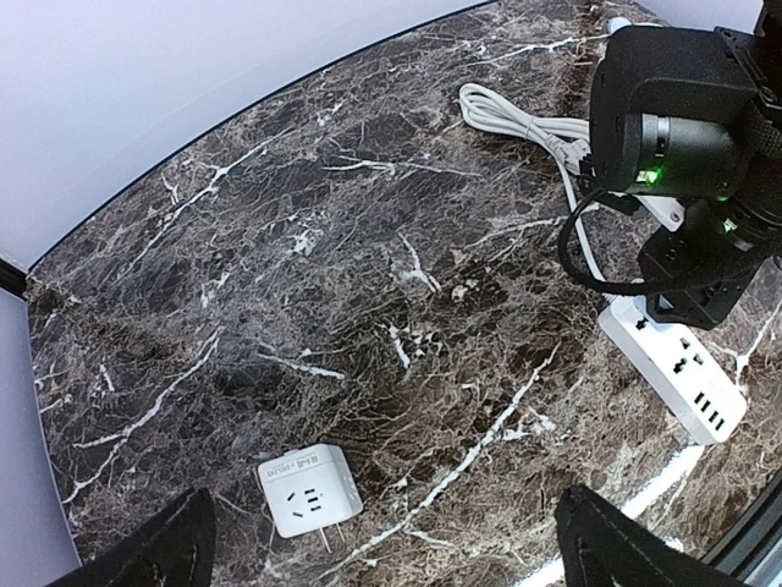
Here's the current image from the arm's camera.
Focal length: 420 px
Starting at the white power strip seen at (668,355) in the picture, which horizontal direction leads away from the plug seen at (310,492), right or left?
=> Right.
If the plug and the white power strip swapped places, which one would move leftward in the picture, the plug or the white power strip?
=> The white power strip.
